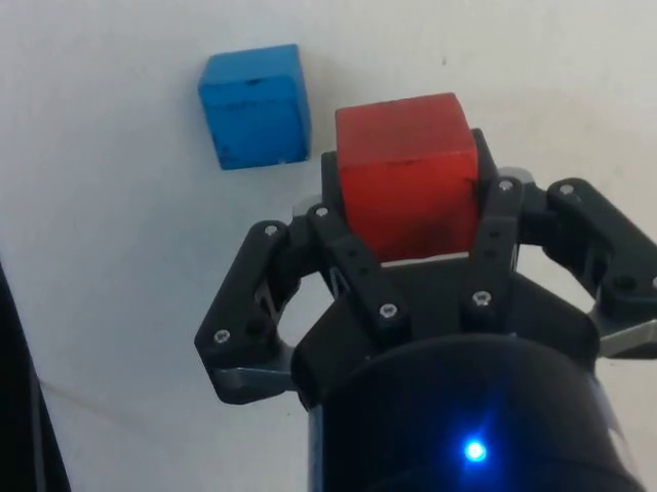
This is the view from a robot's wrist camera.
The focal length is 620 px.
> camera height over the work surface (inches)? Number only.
14.2
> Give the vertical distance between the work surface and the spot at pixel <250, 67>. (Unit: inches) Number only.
1.3
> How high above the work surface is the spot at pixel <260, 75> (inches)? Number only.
1.8
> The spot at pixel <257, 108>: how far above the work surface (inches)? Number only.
2.0
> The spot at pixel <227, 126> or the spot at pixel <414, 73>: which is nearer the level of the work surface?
spot at pixel <414, 73>
